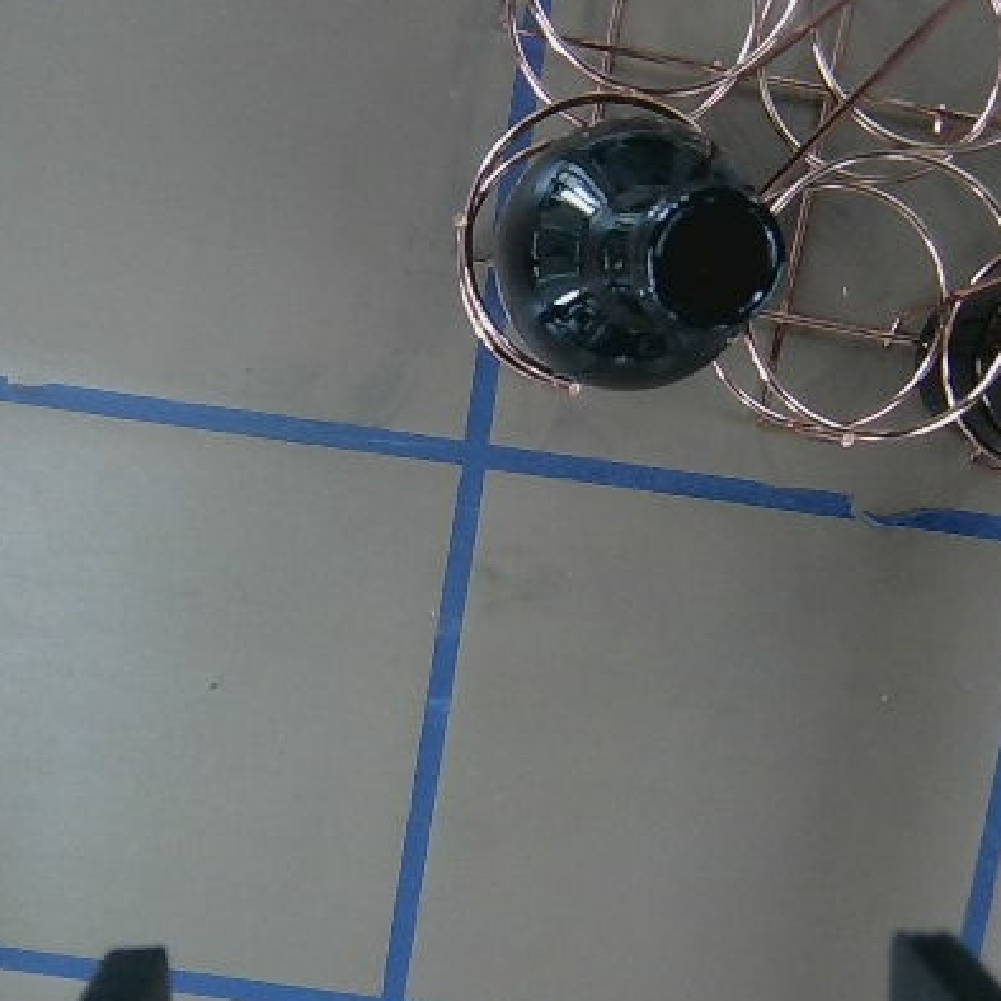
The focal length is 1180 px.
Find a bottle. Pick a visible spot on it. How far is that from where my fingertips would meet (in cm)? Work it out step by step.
Where the fingertips would meet: pixel (521, 956), depth ≈ 16.0 cm
Bottle: pixel (641, 257), depth ≈ 22.1 cm
Ahead = object depth - fingertip depth = 22.1 - 16.0 = 6.1 cm
Right of the fingertips ≈ 2.7 cm
Down from the fingertips ≈ -10.9 cm
Distance = sqrt(ahead^2 + right^2 + down^2) = sqrt(6.1^2 + 2.7^2 + (-10.9)^2) = 12.8 cm
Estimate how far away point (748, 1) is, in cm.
45.6
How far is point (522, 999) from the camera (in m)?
0.501
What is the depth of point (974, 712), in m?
0.486
